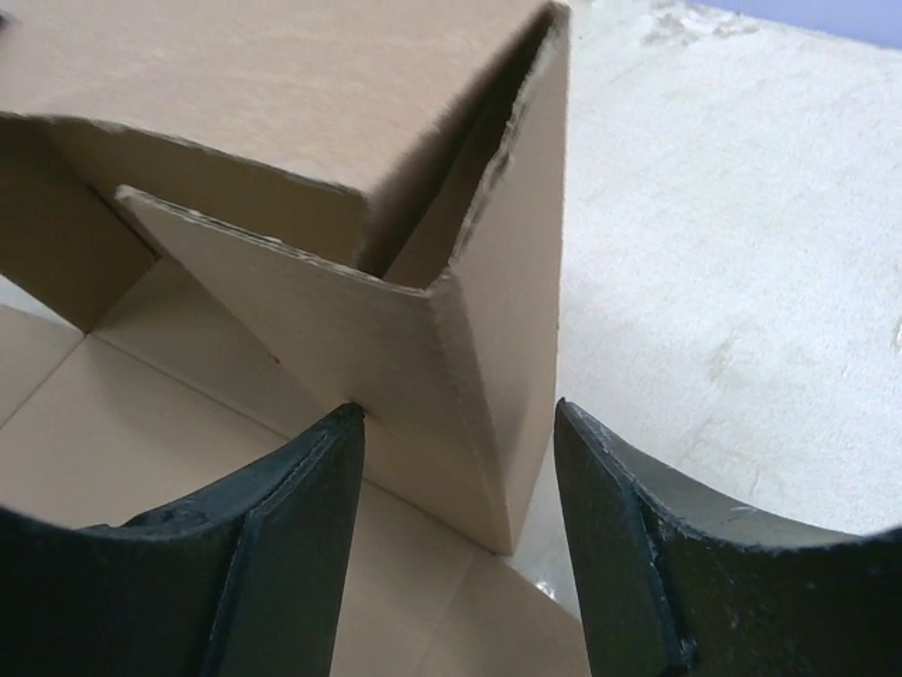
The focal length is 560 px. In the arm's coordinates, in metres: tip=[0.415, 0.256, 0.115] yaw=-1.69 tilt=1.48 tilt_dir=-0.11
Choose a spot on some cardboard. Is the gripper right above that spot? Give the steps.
Cardboard: at (348, 168)
Going straight down, the gripper lands at: (456, 413)
Gap right in the image: about -0.003 m
Gap up in the image: about -0.004 m
Image right, in the arm's axes = (cos(yaw), sin(yaw)) = (cos(-1.69), sin(-1.69)) = (-0.119, -0.993)
Image up, in the arm's axes = (-sin(yaw), cos(yaw)) = (0.993, -0.119)
Move = gap right * image right + gap up * image up = -0.003 * (-0.119, -0.993) + (-0.004) * (0.993, -0.119) = (-0.004, 0.003) m
Target = tip + move = (0.415, 0.256) + (-0.004, 0.003) = (0.411, 0.259) m
Length of the move = sqrt((-0.004)^2 + 0.003^2) = 0.005 m
Lined up (within 0.02 m)? 0.005 < 0.02, so yes
